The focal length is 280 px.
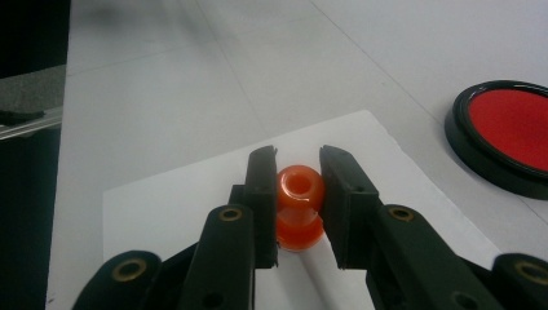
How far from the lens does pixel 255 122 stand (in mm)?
160

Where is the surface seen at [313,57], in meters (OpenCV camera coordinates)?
(0.028, -0.068, 0.195)

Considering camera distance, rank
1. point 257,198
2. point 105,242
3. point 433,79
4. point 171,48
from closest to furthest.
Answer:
point 257,198, point 105,242, point 433,79, point 171,48

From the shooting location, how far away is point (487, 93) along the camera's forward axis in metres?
0.151

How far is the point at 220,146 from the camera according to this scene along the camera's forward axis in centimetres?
15.0

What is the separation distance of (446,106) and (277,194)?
140 millimetres

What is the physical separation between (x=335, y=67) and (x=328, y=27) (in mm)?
50

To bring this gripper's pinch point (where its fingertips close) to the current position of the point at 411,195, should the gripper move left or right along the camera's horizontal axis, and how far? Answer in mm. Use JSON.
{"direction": "right", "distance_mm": 55}

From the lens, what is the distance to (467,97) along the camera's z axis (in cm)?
14.9

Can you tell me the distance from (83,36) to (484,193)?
283 mm

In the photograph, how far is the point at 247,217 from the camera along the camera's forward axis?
65 mm

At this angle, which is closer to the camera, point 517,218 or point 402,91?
point 517,218

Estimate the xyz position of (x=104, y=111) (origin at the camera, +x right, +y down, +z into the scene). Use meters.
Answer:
(-0.102, -0.026, 0.168)

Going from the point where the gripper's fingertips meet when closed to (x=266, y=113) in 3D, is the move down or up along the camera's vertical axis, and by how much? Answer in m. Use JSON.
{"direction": "up", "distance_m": 0.031}

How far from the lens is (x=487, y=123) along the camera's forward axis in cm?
13.9

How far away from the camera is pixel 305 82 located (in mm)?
180

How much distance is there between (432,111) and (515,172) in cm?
5.3

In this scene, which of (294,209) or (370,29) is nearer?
(294,209)

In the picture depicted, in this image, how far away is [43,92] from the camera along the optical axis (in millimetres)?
1245

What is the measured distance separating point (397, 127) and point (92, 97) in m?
0.185

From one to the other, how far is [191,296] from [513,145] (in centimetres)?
15.4

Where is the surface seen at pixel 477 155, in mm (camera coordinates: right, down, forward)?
(95, 0, 130)

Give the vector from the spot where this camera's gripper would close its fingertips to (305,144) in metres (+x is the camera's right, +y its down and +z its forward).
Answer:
(0.008, -0.012, 0.037)

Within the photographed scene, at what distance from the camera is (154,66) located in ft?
0.636

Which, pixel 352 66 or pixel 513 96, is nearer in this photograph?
pixel 513 96

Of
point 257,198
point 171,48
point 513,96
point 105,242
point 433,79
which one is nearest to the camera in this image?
point 257,198

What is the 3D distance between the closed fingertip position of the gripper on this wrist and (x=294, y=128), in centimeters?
4.9
